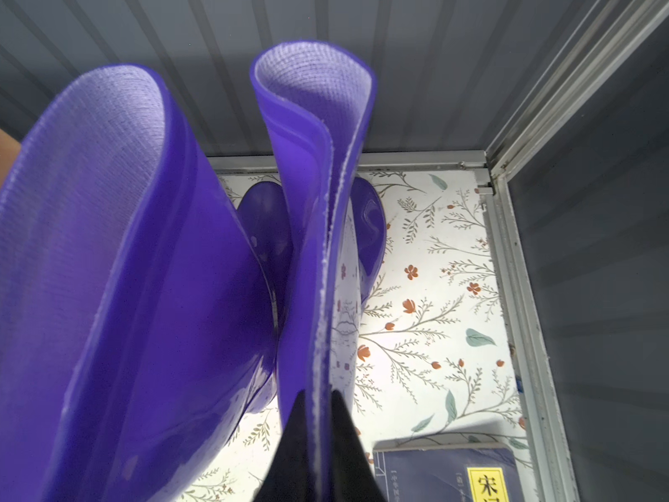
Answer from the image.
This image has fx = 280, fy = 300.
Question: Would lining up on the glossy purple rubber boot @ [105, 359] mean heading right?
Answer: No

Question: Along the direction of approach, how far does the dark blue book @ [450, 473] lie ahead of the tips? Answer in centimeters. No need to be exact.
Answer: Estimated 9 cm.

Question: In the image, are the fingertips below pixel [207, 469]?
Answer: No.

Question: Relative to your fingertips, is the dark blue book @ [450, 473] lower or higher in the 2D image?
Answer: In the 2D image, the dark blue book @ [450, 473] appears lower than the fingertips.

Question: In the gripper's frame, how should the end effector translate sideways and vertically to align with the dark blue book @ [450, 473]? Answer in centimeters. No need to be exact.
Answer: You'd move 12 cm to the right and 21 cm down.

